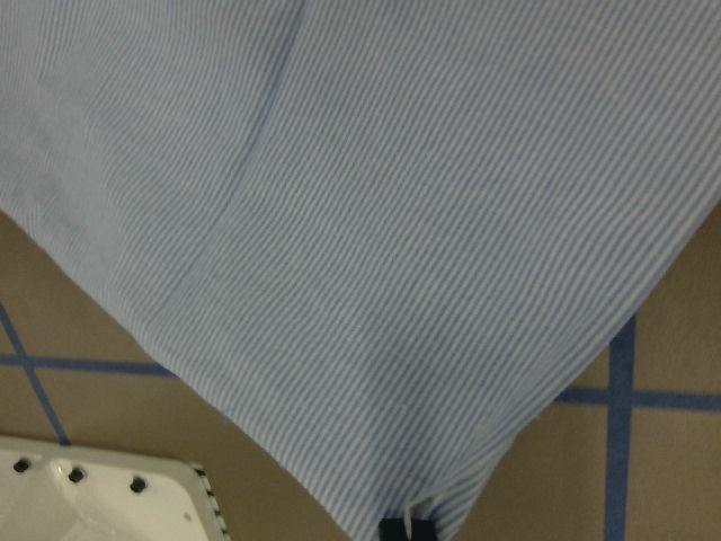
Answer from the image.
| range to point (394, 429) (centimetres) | 18.2 |
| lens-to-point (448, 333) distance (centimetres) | 19.4 |
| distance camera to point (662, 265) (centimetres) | 17.5 |
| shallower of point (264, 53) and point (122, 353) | point (264, 53) |
